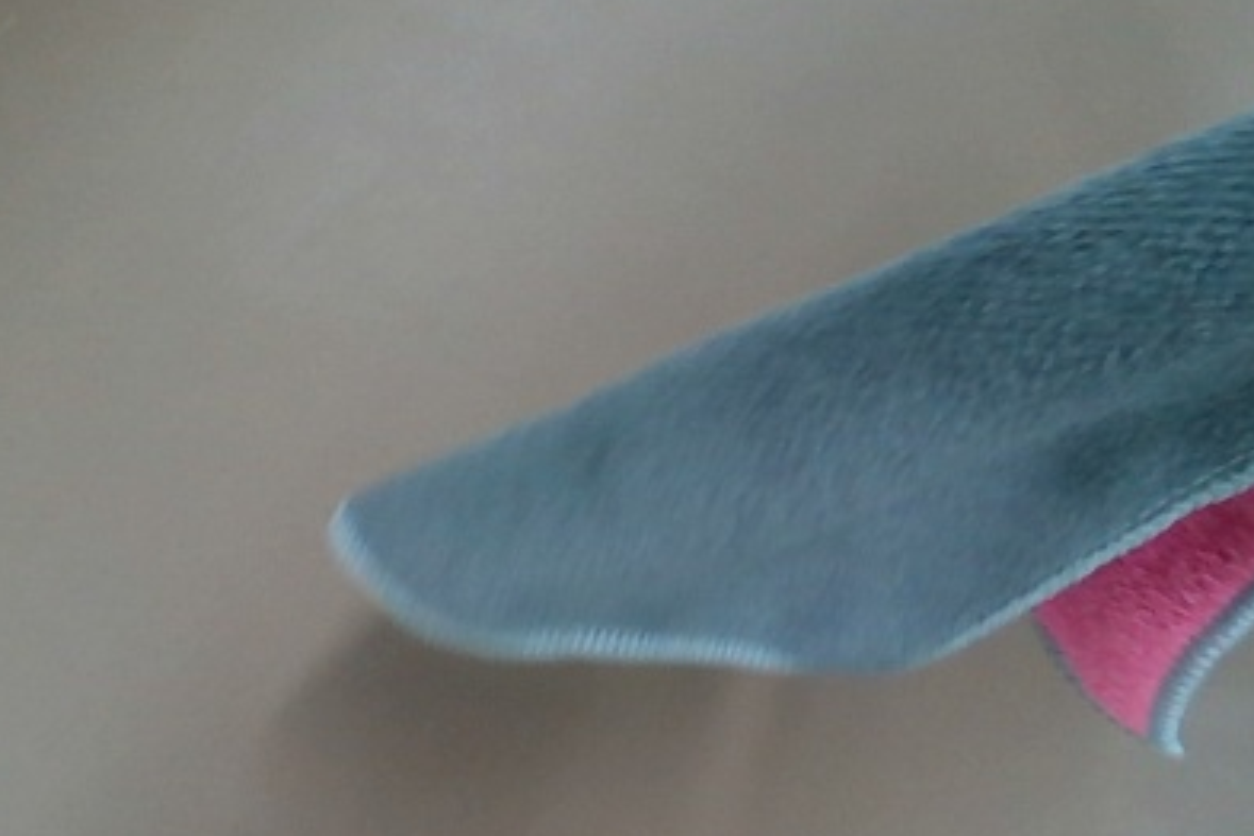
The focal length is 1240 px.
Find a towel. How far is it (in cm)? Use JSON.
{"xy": [850, 483], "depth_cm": 24.8}
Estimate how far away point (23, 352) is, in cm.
39.5
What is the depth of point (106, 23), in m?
0.450
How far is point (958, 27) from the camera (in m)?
0.693
